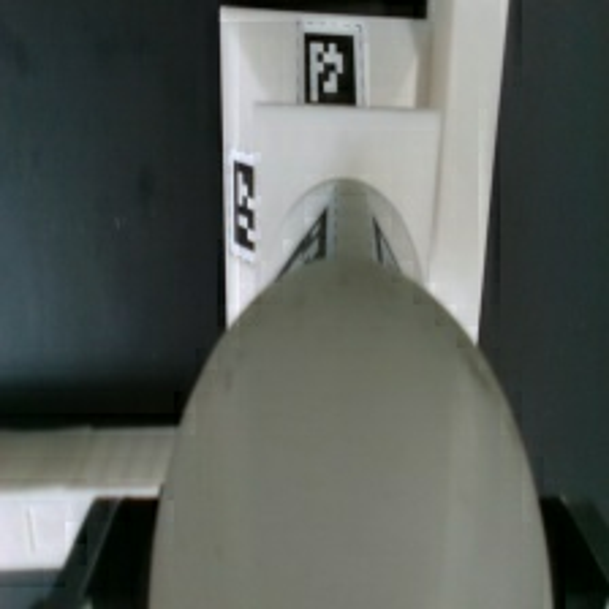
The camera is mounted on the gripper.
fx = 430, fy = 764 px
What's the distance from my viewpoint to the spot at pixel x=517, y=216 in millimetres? 202 mm
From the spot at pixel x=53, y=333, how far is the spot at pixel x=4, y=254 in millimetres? 27 mm
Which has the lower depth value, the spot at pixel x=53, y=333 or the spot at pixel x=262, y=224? the spot at pixel x=262, y=224
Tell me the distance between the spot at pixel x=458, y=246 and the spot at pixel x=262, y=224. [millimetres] 83 mm
